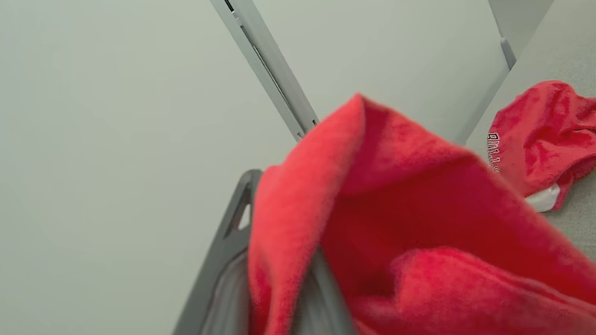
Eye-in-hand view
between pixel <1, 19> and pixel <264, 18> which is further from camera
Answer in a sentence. I'd go with pixel <264, 18>.
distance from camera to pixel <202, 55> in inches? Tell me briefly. Roughly 26.7 inches.
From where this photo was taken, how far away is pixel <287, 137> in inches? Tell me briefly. Roughly 31.4 inches from the viewpoint.
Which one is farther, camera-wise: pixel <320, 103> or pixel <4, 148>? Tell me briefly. Pixel <320, 103>, I'd say.
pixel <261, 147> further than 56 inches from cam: No
